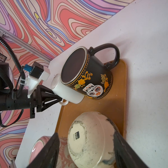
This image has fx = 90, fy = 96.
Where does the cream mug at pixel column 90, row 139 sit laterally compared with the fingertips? right by 1.2 cm
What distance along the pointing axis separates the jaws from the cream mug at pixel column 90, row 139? about 3.5 cm
